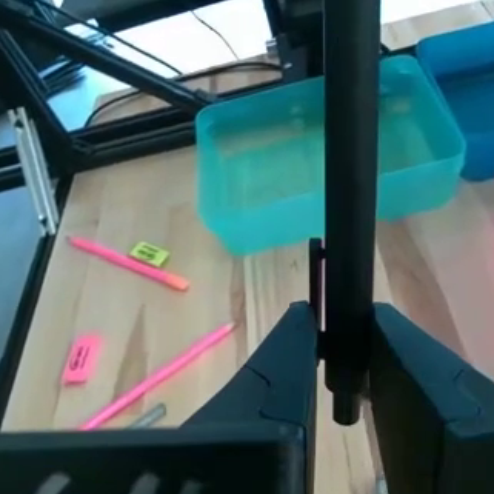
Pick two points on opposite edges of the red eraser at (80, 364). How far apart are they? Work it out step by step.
Actual size ≈ 4.7 cm
Edge pixels: (75, 383), (88, 336)
Apparent size = sqrt((88 - 75)^2 + (383 - 336)^2) = 49 px
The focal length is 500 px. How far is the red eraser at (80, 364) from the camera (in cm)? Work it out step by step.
Depth = focal length * actual size / apparent size = 500 * 4.7 / 49 = 48.0 cm
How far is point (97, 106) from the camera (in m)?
0.765
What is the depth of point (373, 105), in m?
0.091
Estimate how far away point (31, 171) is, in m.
0.587
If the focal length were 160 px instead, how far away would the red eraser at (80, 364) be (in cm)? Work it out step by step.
Depth = focal length * actual size / apparent size = 160 * 4.7 / 49 = 15.3 cm
